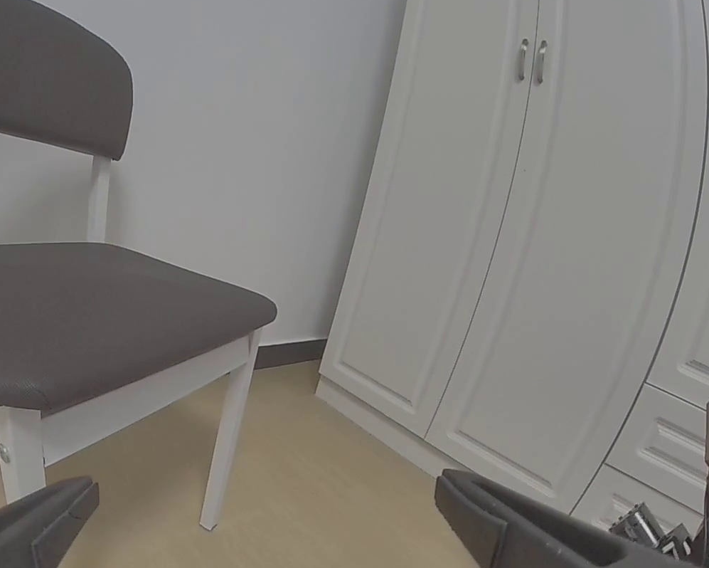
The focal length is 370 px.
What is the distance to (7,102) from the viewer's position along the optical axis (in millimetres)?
314

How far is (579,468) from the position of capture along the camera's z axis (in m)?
0.709

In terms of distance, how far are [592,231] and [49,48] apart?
1.016m

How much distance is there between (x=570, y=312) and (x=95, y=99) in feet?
3.204

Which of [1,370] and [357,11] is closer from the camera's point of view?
[1,370]

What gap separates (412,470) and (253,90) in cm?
109.2

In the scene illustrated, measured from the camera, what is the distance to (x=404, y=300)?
3.252 feet

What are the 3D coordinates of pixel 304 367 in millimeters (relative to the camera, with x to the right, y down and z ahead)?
(-185, 316, 1370)

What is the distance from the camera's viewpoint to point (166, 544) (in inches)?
18.30

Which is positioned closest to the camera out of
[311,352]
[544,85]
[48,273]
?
[48,273]

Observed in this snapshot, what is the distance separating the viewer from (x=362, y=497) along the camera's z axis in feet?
2.513

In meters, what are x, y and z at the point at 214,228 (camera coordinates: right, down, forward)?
(-0.370, -0.152, 0.933)

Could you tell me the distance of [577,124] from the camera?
0.741m

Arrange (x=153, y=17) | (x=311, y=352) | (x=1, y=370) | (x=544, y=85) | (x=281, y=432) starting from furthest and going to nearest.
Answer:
1. (x=311, y=352)
2. (x=281, y=432)
3. (x=544, y=85)
4. (x=153, y=17)
5. (x=1, y=370)

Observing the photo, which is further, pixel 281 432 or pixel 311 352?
pixel 311 352

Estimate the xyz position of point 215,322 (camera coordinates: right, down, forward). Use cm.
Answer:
(-13.6, 3.8, 34.4)

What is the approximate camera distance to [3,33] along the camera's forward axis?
281mm

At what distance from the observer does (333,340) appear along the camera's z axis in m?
1.127

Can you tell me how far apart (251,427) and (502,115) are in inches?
38.94

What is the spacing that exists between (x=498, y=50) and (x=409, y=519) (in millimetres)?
1110

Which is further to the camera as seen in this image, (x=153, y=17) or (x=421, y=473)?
(x=421, y=473)

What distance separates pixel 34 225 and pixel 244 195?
553 mm

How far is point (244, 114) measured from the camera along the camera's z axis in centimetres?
90.0
